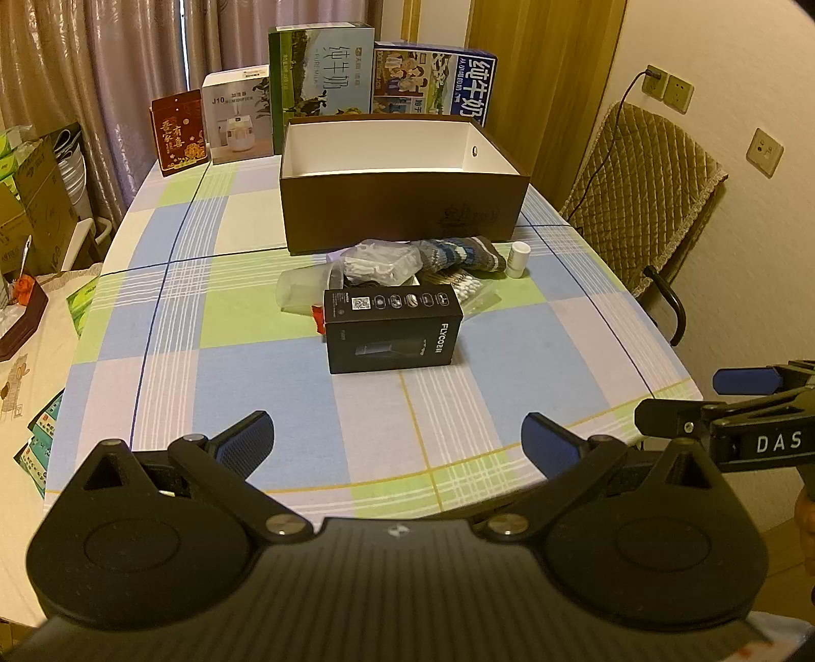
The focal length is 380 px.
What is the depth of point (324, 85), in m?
0.63
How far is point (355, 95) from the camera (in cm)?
67.1
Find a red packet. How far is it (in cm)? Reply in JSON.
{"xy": [177, 118], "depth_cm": 58.0}
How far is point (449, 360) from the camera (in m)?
0.40
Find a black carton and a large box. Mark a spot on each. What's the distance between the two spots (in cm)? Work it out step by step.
Black carton: pixel (408, 325), depth: about 34.8 cm
Large box: pixel (395, 177), depth: about 45.4 cm
Difference across the image: about 18.5 cm
Depth difference = 45.4 - 34.8 = 10.6 cm
Total distance = sqrt(difference across the image^2 + depth difference^2) = sqrt(18.5^2 + 10.6^2) = 21.3 cm
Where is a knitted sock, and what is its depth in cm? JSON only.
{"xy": [477, 253], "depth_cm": 47.7}
